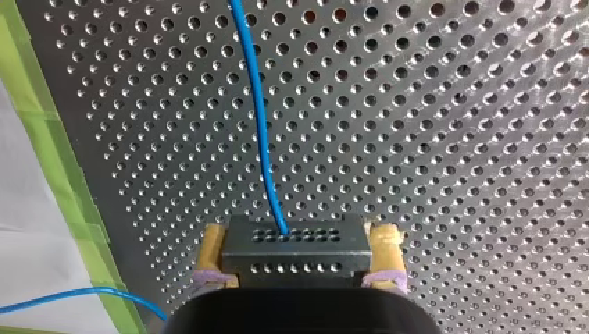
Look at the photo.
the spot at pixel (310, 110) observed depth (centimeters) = 31.5
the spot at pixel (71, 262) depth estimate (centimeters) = 47.8
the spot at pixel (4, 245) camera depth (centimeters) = 49.5
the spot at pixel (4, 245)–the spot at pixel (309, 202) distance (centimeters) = 38.2
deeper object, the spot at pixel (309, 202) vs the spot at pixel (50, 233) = spot at pixel (50, 233)
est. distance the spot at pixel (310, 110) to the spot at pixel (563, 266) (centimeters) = 25.8
